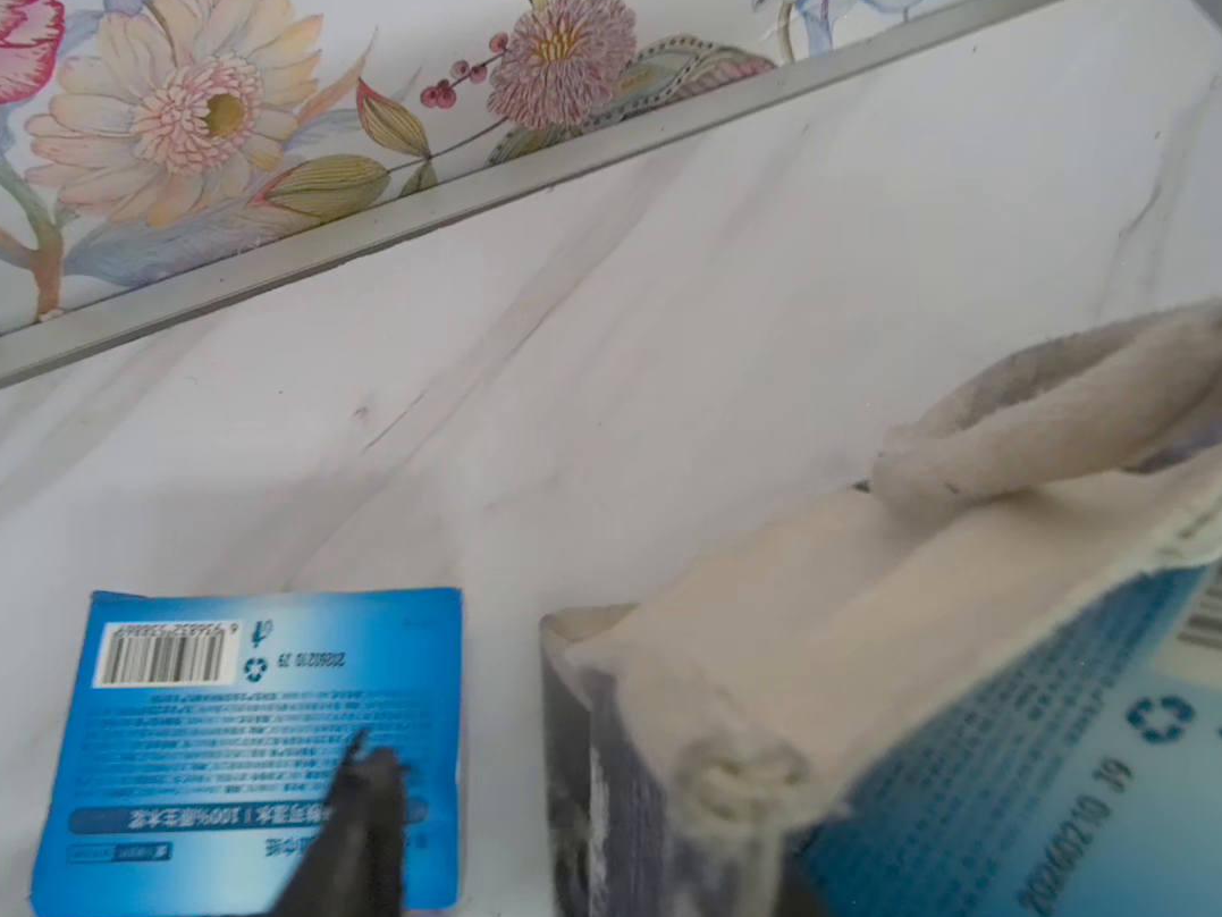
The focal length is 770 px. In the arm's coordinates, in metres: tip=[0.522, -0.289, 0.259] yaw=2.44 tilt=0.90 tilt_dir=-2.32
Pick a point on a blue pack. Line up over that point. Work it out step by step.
Blue pack: at (227, 695)
Spot straight below the gripper: (508, 754)
Gap right in the image ≈ -0.096 m
Gap up in the image ≈ 0.019 m
Image right, in the arm's axes = (cos(yaw), sin(yaw)) = (cos(2.44), sin(2.44)) = (-0.764, 0.645)
Image up, in the arm's axes = (-sin(yaw), cos(yaw)) = (-0.645, -0.764)
Move = gap right × image right + gap up × image up = -0.096 × (-0.764, 0.645) + 0.019 × (-0.645, -0.764) = (0.061, -0.076) m
Goal = tip + move = (0.522, -0.289) + (0.061, -0.076) = (0.583, -0.365) m
Length of the move = √(0.061² + (-0.076)²) = 0.097 m
Lined up before the move (within 0.02 m)? 0.097 ≥ 0.02, so no
